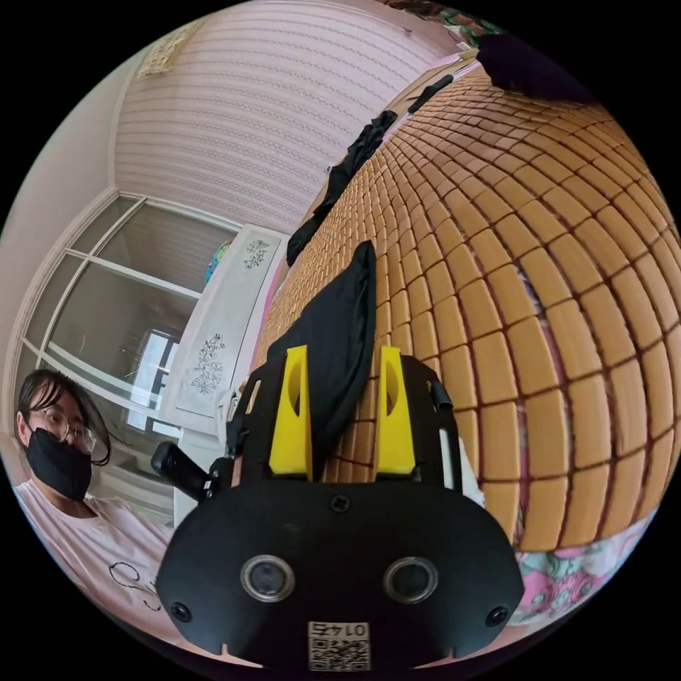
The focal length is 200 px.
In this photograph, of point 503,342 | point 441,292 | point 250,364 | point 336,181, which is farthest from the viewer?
point 250,364

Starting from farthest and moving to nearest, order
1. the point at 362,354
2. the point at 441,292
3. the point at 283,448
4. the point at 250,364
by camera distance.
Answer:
the point at 250,364 > the point at 362,354 > the point at 441,292 > the point at 283,448

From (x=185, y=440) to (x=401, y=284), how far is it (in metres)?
1.664

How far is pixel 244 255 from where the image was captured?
170.4 centimetres

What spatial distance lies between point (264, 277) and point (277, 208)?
2.583ft

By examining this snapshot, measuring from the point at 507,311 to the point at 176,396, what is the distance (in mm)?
1617

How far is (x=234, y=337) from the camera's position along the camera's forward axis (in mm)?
1399

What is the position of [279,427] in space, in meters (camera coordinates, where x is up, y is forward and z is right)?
(-0.030, 0.071, -0.024)

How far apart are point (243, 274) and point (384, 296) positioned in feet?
5.889

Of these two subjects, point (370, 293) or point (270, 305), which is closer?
point (370, 293)

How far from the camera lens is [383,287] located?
0.234 m

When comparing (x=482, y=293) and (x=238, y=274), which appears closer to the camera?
(x=482, y=293)

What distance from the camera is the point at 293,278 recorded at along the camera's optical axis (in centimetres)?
88.0

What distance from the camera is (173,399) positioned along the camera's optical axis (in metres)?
1.052

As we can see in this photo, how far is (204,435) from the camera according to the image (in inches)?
46.49

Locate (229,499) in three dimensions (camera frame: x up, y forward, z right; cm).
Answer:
(-4.3, 4.2, -3.2)

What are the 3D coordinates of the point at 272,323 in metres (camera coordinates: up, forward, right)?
(0.128, 1.005, -0.365)

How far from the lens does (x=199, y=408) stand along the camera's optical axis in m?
1.120

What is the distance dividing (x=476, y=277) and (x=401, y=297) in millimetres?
84

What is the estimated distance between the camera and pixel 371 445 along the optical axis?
172 mm

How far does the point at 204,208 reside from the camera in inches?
63.78

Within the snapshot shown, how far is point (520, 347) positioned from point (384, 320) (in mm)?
140
